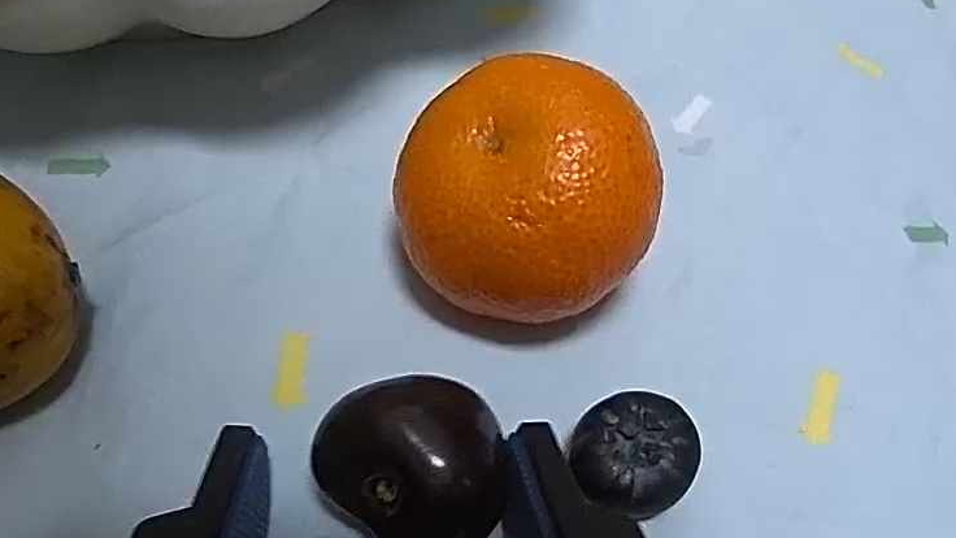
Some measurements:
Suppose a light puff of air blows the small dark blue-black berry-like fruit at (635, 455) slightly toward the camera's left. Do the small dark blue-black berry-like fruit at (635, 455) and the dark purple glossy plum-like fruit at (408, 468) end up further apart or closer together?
Closer together.
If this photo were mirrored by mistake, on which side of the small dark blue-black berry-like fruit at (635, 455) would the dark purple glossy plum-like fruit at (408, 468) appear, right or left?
Right.
